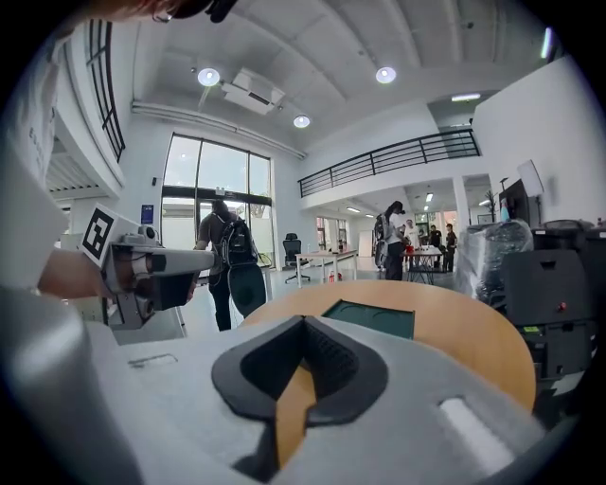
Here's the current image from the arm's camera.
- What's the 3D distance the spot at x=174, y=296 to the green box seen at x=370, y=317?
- The distance from the spot at x=174, y=296 to the green box seen at x=370, y=317 is 0.43 meters.
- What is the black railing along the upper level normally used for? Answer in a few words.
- Keeping people from falling
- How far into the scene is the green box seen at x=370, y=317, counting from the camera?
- In camera coordinates, the green box seen at x=370, y=317 has a depth of 0.35 meters.
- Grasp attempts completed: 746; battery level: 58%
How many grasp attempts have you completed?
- I have completed 746 grasp attempts.
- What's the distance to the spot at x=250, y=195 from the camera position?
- The spot at x=250, y=195 appears at a camera distance of 4.30 meters.
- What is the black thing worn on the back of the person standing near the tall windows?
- It is a backpack.
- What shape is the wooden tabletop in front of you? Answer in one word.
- Round
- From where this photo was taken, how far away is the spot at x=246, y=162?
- The z-distance from the camera to the spot at x=246, y=162 is 4.20 meters.
